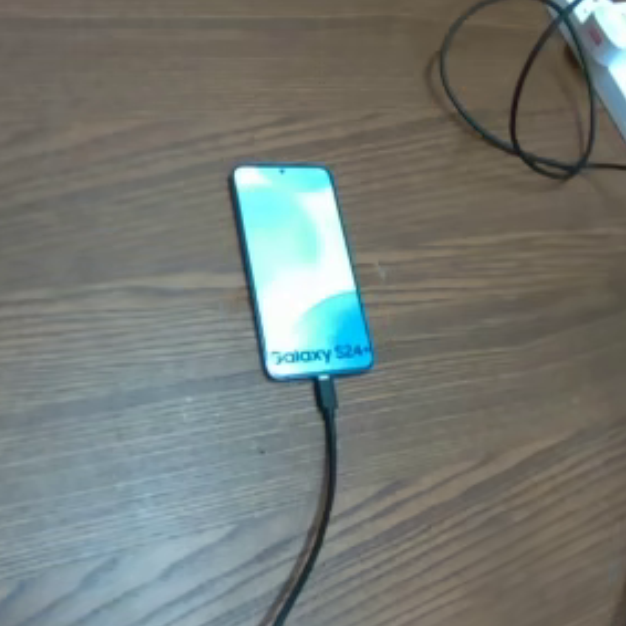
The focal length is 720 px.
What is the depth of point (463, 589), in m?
0.453
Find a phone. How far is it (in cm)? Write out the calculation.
Pixel: (313, 330)
Edges: (247, 278), (350, 259)
Size in pixels = √((350 − 247)² + (278 − 259)²) = 105 px
Actual size ≈ 7.5 cm
Distance = focal length × actual size / size in pixels = 720 × 7.5 / 105 = 51.4 cm
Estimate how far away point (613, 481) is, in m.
0.522
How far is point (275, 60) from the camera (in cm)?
56.1
